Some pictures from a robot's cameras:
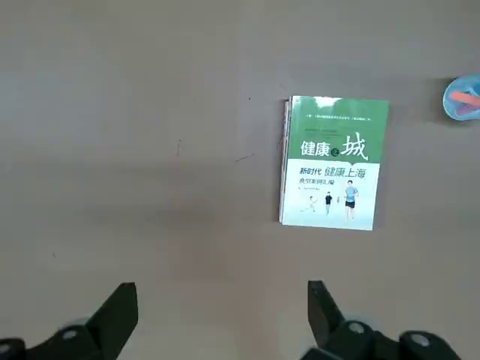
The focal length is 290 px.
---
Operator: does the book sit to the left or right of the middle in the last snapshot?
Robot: Right.
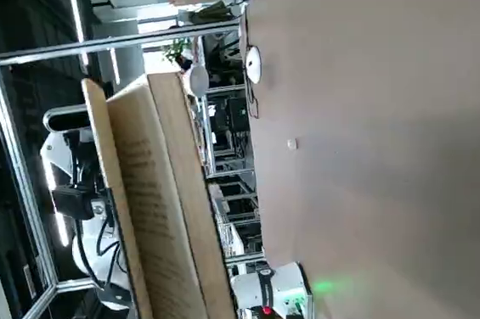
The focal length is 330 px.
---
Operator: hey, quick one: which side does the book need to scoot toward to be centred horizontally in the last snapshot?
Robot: Right.
